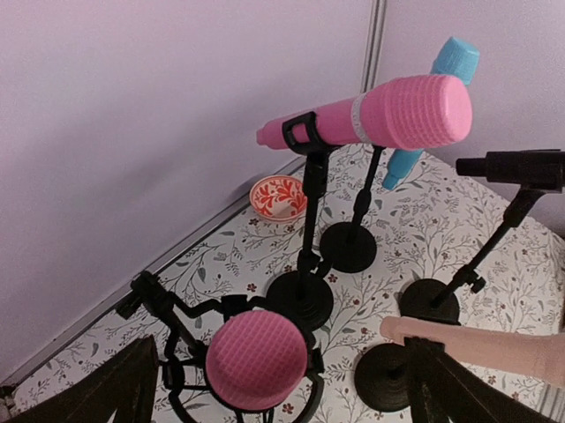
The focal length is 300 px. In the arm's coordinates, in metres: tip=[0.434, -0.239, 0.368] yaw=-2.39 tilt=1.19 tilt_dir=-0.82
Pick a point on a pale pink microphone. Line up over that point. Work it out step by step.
Pale pink microphone: pixel (409, 114)
Spot straight below the gripper: (280, 365)
Error right in the image ≈ 0.068 m
Error up in the image ≈ 0.109 m
Image right, in the arm's axes = (cos(yaw), sin(yaw)) = (cos(-2.39), sin(-2.39)) = (-0.731, -0.683)
Image up, in the arm's axes = (-sin(yaw), cos(yaw)) = (0.683, -0.731)
Move = error right × image right + error up × image up = 0.068 × (-0.731, -0.683) + 0.109 × (0.683, -0.731) = (0.025, -0.126) m
Goal = tip + move = (0.434, -0.239) + (0.025, -0.126) = (0.459, -0.365) m
Length of the move = √(0.025² + (-0.126)²) = 0.128 m
Lined up before moving (within 0.02 m)? 0.128 ≥ 0.02, so no
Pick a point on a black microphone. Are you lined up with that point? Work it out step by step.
Black microphone: pixel (538, 169)
Spot straight below the gripper: (280, 365)
Error right in the image ≈ 0.237 m
Error up in the image ≈ 0.139 m
Image right, in the arm's axes = (cos(yaw), sin(yaw)) = (cos(-2.39), sin(-2.39)) = (-0.731, -0.683)
Image up, in the arm's axes = (-sin(yaw), cos(yaw)) = (0.683, -0.731)
Move = error right × image right + error up × image up = 0.237 × (-0.731, -0.683) + 0.139 × (0.683, -0.731) = (-0.078, -0.263) m
Goal = tip + move = (0.434, -0.239) + (-0.078, -0.263) = (0.356, -0.502) m
Length of the move = √((-0.078)² + (-0.263)²) = 0.274 m
Lined up (within 0.02 m)? 0.274 ≥ 0.02, so no
